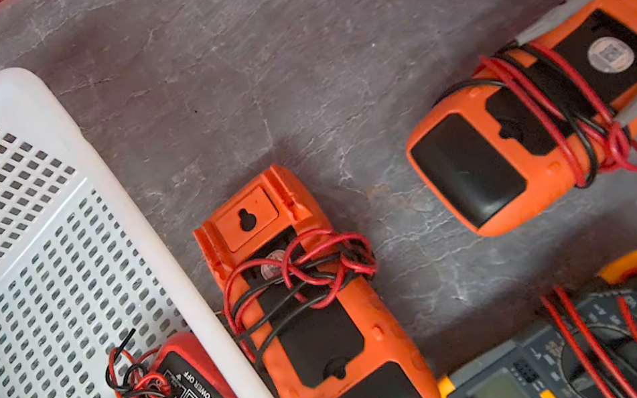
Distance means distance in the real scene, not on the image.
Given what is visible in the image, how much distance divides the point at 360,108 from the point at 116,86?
21.5cm

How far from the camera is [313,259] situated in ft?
0.884

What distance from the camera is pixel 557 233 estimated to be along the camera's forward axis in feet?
0.981

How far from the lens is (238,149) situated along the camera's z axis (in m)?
0.345

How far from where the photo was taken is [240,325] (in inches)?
10.84

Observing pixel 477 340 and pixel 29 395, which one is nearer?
pixel 477 340

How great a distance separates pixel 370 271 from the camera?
260 mm

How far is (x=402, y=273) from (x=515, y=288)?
64 millimetres

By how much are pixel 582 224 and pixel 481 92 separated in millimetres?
97

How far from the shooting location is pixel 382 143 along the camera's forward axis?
32.7 cm

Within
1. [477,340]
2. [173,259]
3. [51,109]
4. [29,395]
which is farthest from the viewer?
[29,395]

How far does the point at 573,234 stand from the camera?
0.298 metres

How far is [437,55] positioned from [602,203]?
131 mm

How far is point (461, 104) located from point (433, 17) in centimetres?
9.1

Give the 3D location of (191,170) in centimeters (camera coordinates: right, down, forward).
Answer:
(-10.3, -2.1, 34.9)

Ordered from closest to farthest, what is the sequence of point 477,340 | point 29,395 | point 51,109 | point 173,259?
point 173,259
point 51,109
point 477,340
point 29,395

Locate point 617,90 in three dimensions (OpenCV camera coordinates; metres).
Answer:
(0.152, -0.053, 0.266)

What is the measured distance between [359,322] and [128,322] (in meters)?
0.187

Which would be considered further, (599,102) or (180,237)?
(180,237)

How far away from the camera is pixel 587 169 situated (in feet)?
0.873

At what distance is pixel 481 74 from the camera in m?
0.287

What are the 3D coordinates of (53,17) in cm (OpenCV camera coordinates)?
(-26.1, -16.7, 40.4)

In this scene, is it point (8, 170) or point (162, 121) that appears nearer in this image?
point (8, 170)
